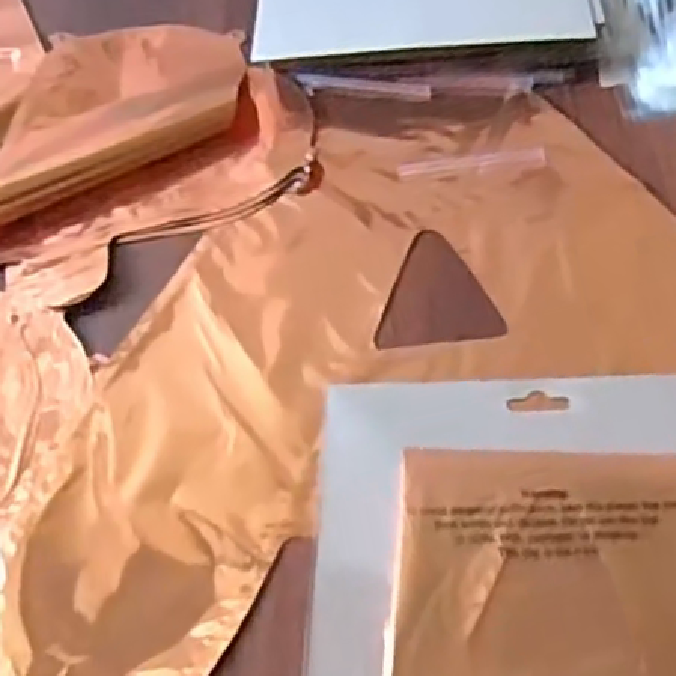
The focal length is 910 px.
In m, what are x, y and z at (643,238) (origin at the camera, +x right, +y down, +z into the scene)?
(0.154, -0.050, 0.447)

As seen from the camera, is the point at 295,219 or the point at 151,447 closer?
the point at 151,447

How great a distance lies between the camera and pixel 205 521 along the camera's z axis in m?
0.402

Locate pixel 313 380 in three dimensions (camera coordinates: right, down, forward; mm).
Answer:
(-10, 19, 432)

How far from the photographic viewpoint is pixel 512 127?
502 mm

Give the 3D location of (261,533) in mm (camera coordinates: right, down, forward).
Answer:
(-31, 82, 397)

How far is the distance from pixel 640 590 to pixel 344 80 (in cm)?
33.4

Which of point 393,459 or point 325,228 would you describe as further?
point 325,228

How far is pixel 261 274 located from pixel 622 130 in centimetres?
21.4

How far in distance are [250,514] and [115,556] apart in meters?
0.058

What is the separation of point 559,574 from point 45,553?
216 millimetres

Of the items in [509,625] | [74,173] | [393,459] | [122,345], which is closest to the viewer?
[509,625]

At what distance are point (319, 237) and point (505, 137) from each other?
120 millimetres

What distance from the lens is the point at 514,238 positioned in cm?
46.0

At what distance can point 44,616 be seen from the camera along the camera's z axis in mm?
394

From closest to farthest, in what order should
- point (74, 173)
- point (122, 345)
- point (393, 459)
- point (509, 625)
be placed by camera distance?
point (509, 625)
point (393, 459)
point (122, 345)
point (74, 173)

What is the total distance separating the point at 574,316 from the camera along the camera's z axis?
432 millimetres

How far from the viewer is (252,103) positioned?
0.542 metres

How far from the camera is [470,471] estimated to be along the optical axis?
390 millimetres

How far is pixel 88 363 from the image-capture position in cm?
45.6

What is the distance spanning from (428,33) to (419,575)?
0.413 metres

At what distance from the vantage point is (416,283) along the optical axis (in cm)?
45.6

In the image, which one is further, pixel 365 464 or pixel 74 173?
pixel 74 173
